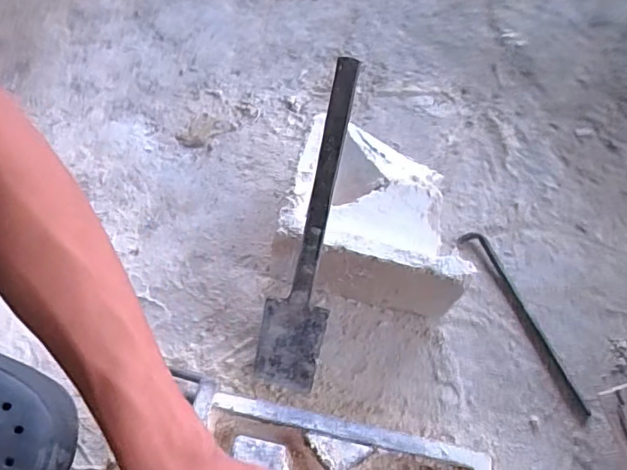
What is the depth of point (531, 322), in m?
0.559
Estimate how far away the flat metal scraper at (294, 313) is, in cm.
46.8
